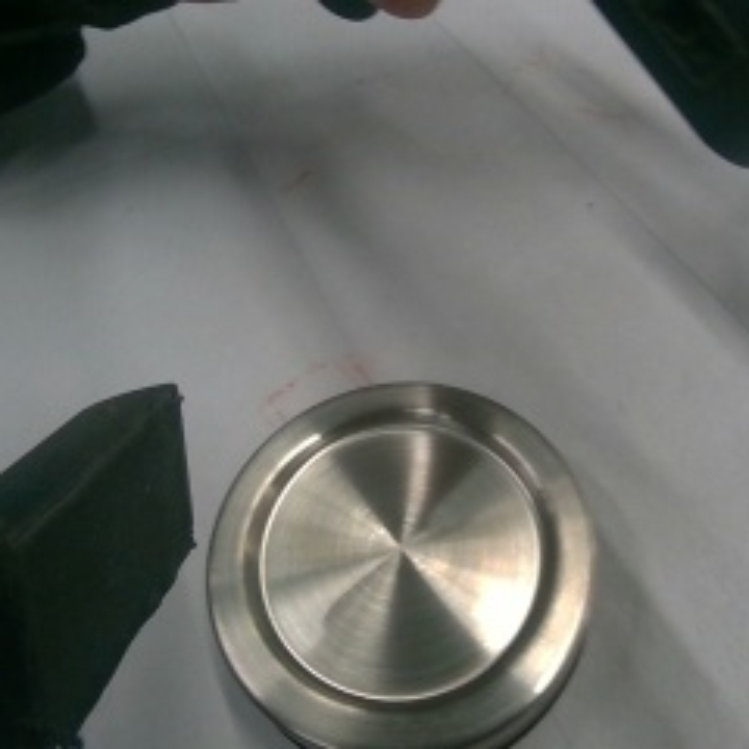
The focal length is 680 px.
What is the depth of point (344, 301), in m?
0.18
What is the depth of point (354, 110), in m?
0.23
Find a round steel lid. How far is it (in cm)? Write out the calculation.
Position in the image: (401, 544)
Endpoints: (210, 566), (591, 566)
Size in pixels = 591 − 210 = 381 px
Actual size ≈ 6.9 cm
Distance from the camera = focal length × actual size / size in pixels = 680 × 6.9 / 381 = 12.3 cm
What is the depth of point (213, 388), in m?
0.17
